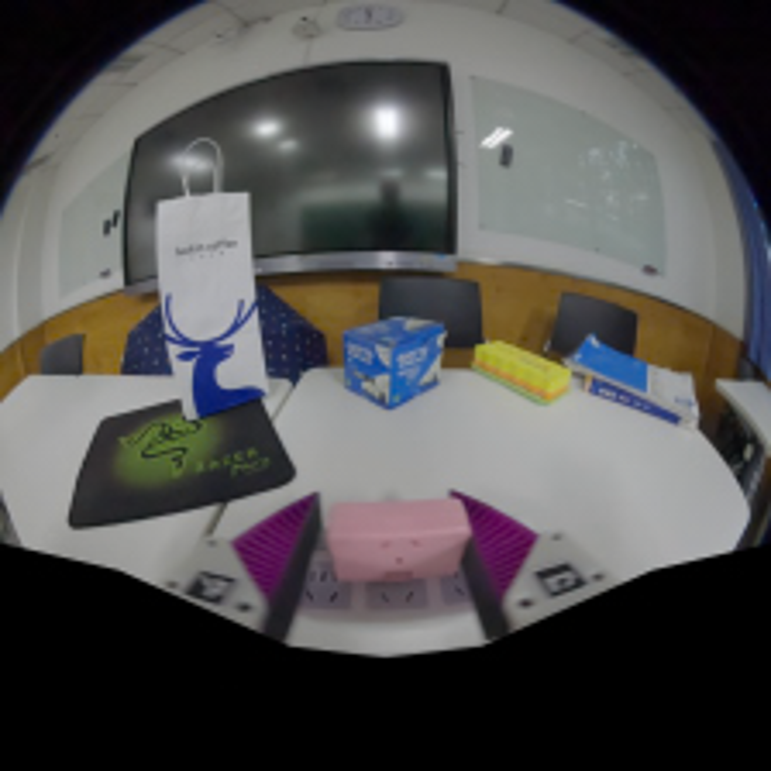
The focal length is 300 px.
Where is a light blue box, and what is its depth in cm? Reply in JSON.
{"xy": [390, 363], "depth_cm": 36.0}
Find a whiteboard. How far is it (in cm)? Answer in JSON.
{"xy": [573, 177], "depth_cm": 107.5}
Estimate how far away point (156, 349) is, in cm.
78.5
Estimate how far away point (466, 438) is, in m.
0.332
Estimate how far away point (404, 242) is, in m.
1.200
